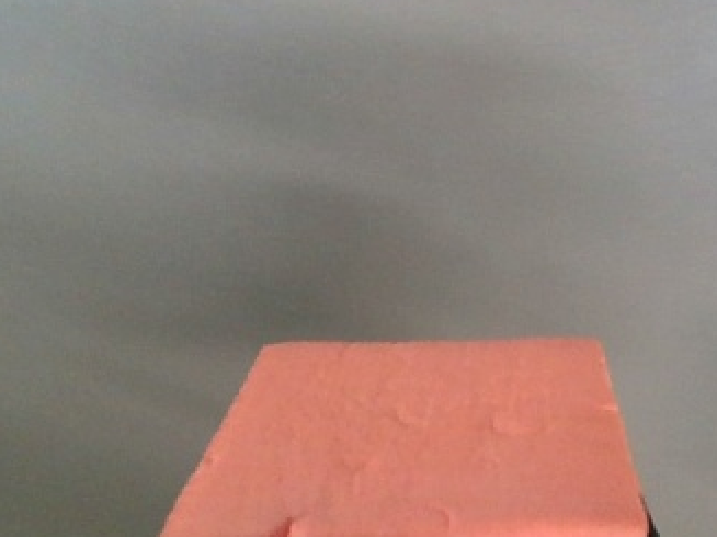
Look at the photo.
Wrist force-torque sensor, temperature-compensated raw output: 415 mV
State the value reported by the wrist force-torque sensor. 415 mV
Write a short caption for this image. Salmon-orange block against grey
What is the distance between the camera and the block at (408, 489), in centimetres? 11.0
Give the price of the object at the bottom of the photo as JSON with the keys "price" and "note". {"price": null, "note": "The price can't be told from the photo."}
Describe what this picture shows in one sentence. A salmon-orange, block-like object with a slightly rough, nicked surface sits at the bottom edge of the view against a plain, blurry grey background.
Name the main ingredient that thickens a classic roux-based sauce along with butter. Flour
